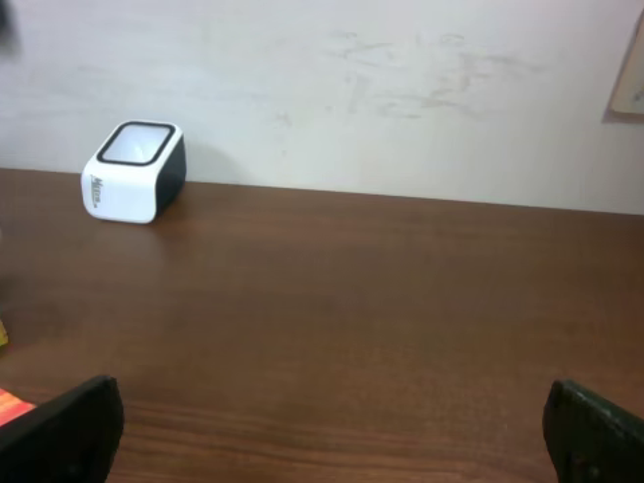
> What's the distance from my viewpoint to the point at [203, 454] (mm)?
266 mm from the camera.
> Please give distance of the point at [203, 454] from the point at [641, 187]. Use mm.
That's roughly 644 mm.
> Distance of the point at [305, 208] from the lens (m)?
It's 0.574 m away.
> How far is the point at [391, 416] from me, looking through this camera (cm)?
Approximately 29.6 cm.
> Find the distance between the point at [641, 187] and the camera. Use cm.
I'd say 59.0 cm.
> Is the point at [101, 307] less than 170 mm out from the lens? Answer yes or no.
no
